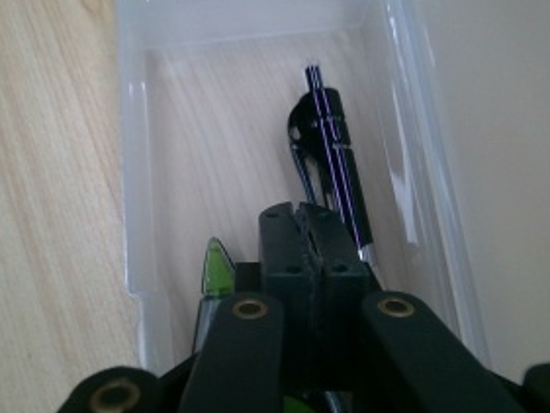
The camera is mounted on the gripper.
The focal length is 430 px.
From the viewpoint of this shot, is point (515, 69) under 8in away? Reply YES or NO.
YES
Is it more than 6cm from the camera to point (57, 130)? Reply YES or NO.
YES
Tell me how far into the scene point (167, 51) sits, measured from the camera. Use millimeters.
Approx. 128mm
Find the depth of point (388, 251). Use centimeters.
Approx. 11.8cm
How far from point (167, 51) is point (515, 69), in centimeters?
Approx. 10.6cm
